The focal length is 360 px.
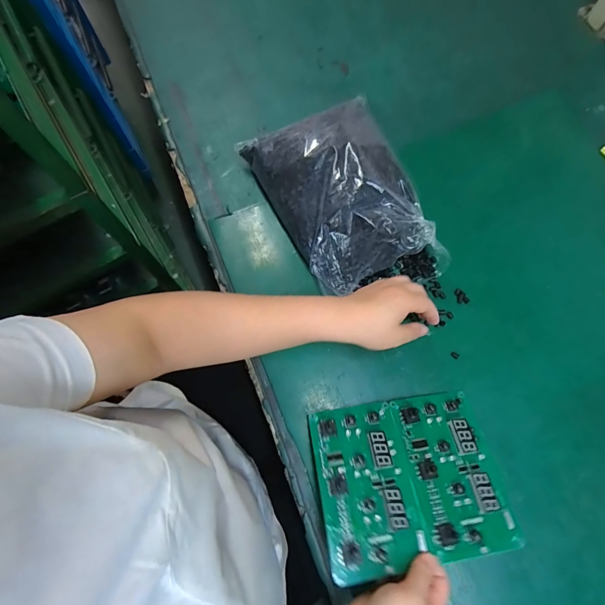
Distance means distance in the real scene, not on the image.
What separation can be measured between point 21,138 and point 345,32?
0.725 metres

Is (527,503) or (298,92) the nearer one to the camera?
(527,503)

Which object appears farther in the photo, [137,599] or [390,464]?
[390,464]

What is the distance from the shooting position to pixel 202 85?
647mm

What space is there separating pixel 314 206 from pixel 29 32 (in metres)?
0.730

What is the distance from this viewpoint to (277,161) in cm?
50.5

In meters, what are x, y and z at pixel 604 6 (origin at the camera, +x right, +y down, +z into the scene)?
(0.534, -0.523, 0.628)

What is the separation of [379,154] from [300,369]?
30.9 cm

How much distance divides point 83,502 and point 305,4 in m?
0.925

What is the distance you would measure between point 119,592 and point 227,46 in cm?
91.3

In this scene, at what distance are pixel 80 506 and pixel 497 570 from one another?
434 millimetres

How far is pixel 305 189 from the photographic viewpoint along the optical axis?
48.8cm

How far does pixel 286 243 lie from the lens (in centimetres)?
52.0

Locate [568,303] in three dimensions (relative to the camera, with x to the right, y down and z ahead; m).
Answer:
(0.370, 0.002, 0.494)

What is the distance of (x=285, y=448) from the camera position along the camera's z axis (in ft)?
1.438

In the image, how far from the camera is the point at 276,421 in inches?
17.55

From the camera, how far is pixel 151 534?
219mm

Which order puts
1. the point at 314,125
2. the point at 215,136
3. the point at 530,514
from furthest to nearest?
the point at 215,136 > the point at 314,125 > the point at 530,514

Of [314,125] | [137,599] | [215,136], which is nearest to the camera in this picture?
[137,599]

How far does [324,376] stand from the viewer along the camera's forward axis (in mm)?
463

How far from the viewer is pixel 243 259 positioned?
0.513 m

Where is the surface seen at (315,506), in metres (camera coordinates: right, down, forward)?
(0.015, 0.240, 0.419)

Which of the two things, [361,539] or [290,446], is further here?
[290,446]
